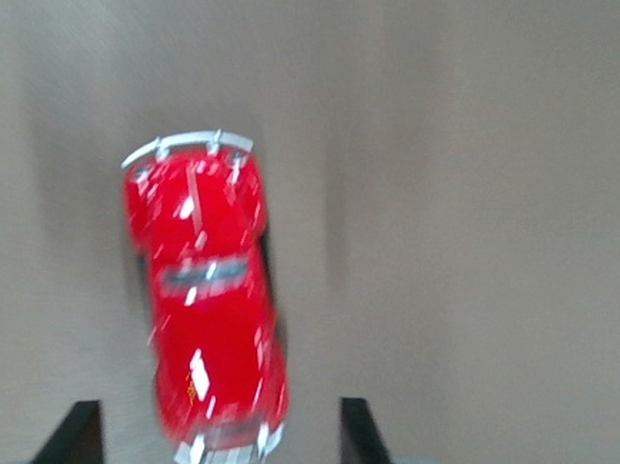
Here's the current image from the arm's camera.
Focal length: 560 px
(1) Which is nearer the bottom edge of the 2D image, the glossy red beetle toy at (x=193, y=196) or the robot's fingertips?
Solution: The robot's fingertips
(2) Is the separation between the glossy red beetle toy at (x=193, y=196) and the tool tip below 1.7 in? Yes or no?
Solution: No
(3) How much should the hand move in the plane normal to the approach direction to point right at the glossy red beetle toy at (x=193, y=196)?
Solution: Left: 0.4 in, then up: 2.6 in
